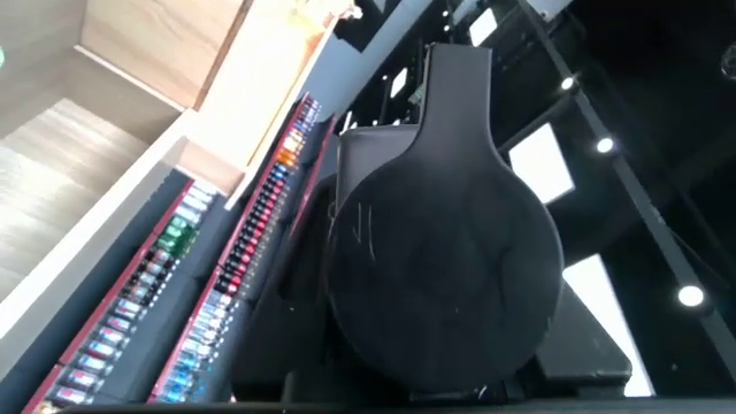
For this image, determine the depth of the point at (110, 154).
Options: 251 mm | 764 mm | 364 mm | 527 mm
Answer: 764 mm
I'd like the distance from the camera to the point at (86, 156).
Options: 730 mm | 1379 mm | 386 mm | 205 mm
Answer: 730 mm
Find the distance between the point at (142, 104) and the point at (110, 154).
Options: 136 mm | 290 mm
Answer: 136 mm
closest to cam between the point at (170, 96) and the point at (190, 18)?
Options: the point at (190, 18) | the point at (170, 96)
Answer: the point at (190, 18)
